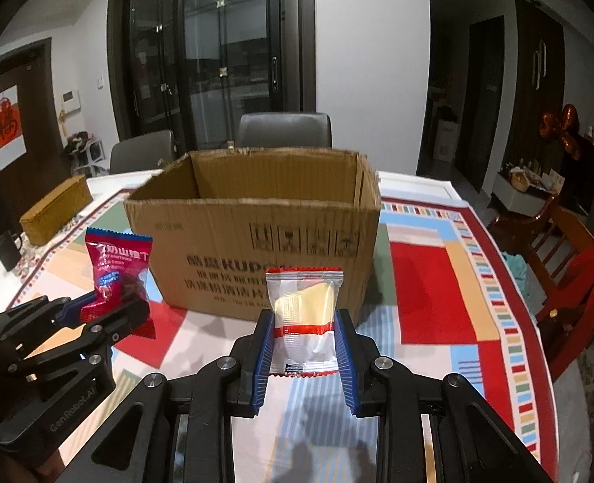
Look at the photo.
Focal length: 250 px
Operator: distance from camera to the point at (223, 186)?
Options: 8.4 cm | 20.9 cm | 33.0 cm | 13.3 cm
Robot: 33.0 cm
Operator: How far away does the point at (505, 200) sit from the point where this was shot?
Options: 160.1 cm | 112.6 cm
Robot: 160.1 cm
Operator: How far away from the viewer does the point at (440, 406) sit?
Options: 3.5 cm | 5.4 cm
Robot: 5.4 cm
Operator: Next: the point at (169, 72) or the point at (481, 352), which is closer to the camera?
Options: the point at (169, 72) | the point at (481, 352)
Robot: the point at (481, 352)
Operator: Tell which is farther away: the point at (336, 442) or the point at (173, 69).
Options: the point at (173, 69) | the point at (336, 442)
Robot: the point at (173, 69)
